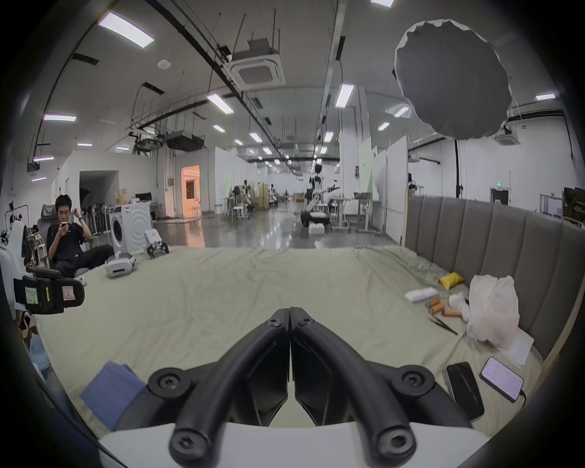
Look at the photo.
Figure out whether point <176, 352> or point <303, 121> is nearer the camera. Reply in plain English. Answer: That's point <176, 352>.
Could you estimate how far point <229, 182> is from the camera? Give it in cm. Reply in plain English. Answer: About 695 cm from the camera.
How far apart, point to point, are point <224, 235> and point <317, 179>? Give it in cm. Reply in plain English. Answer: About 250 cm, straight-line.
How much farther from the viewer is point <169, 200> than point <224, 235>? Give it in cm. Reply in plain English. Answer: Something like 244 cm.
